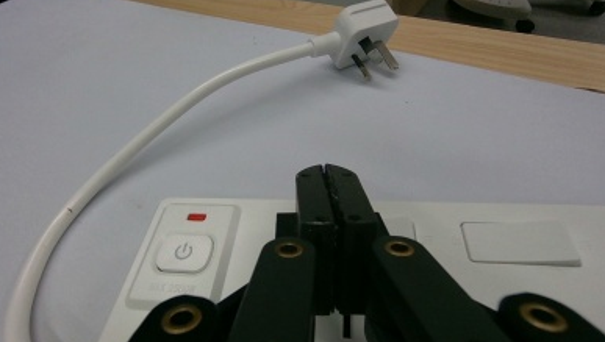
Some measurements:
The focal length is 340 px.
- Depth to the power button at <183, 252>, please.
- 0.108 metres
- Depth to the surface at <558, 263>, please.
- 0.096 metres
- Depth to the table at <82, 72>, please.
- 0.251 metres
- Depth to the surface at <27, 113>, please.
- 0.220 metres
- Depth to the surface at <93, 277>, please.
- 0.133 metres
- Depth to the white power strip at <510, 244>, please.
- 0.101 metres
